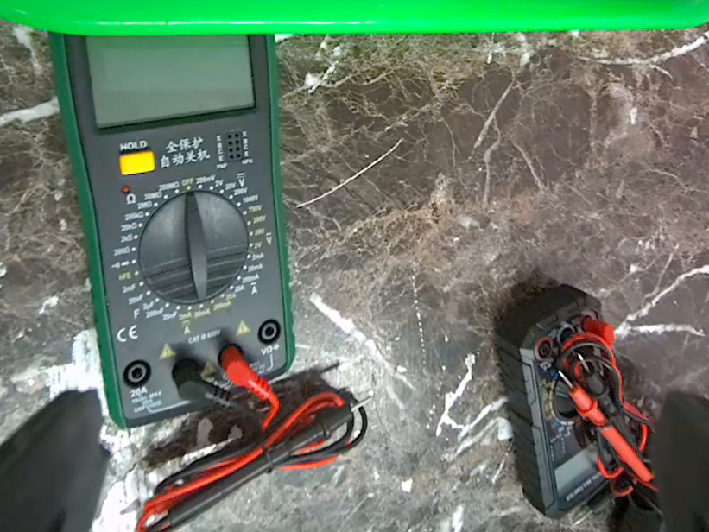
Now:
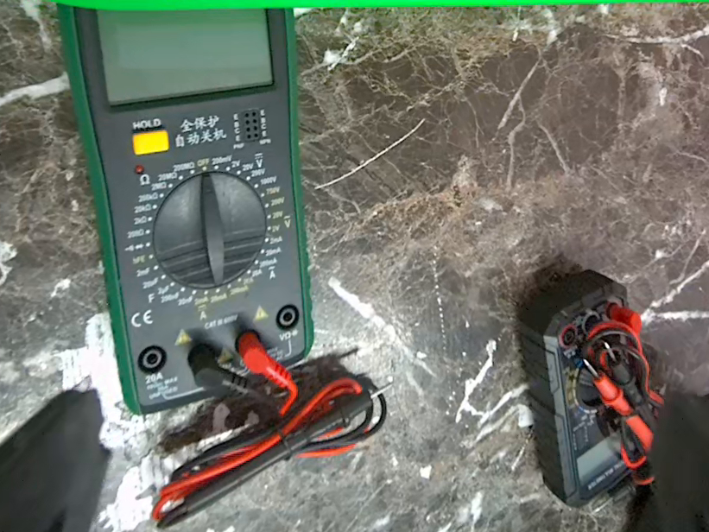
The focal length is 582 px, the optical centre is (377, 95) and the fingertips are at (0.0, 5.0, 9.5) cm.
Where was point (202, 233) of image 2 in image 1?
[186, 250]
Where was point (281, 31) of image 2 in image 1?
[262, 56]
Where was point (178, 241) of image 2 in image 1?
[163, 258]
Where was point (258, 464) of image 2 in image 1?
[241, 476]
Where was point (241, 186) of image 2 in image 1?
[224, 205]
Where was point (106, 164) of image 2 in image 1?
[94, 184]
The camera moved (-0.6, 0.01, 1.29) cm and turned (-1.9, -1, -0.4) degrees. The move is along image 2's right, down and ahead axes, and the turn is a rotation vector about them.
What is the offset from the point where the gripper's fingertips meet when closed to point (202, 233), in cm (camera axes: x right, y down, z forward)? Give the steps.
Match in image 1: (186, 250)
Lens distortion: small
Corrected for the turn = (186, 250) rotated by (1.9, 1, 0.4) degrees = (198, 227)
Parallax in y = 227 - 233 = -6 px, too small to triangulate
Estimated depth ≈ 23.3 cm
Right of the camera ≈ -7.0 cm
Down from the camera ≈ 5.2 cm
From the fingertips = (right, down, depth) - fingertips = (-7.0, 5.2, 23.3) - (0.0, 5.0, 9.5) = (-7.0, 0.2, 13.8) cm
Is that point where the fingertips would close? no
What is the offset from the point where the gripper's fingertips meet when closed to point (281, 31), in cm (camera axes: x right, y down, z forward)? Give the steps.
Match in image 1: (262, 56)
Lens distortion: small
Corrected for the turn = (262, 56) rotated by (1.9, 1, 0.4) degrees = (273, 36)
Parallax in x = 273 - 281 = -8 px, too small to triangulate
Estimated depth ≈ 24.1 cm
Right of the camera ≈ -4.0 cm
Down from the camera ≈ -2.5 cm
From the fingertips = (right, down, depth) - fingertips = (-4.0, -2.5, 24.1) - (0.0, 5.0, 9.5) = (-4.0, -7.5, 14.6) cm
Is that point where the fingertips would close? no
